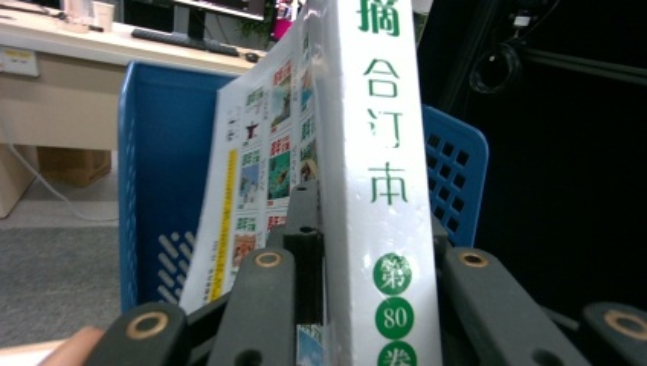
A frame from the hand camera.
Compare the depth of the point at x=32, y=314 and the point at x=19, y=142; which is closer to the camera?
Answer: The closer one is the point at x=32, y=314.
If you stretched a string from the point at x=19, y=142 straight to the point at x=32, y=314, how long would it be, in cm?
Answer: Close to 62.8 cm.
Give me the range from the camera to the point at x=444, y=61. (Unit: cm)
Answer: Somewhere near 124.1 cm.
How much distance separates the camera from the point at x=241, y=69, in cm?
Answer: The camera is 134.1 cm from the point at x=241, y=69.
Need depth of the point at x=492, y=38 from the camera. (Unit: cm)
Answer: It's about 114.6 cm away.
the depth at the point at x=461, y=32, in cm?
Answer: About 118.9 cm from the camera.
How much distance lies between the point at x=241, y=69 and the point at x=61, y=298, point to point, in cm?
Answer: My estimate is 102.0 cm.
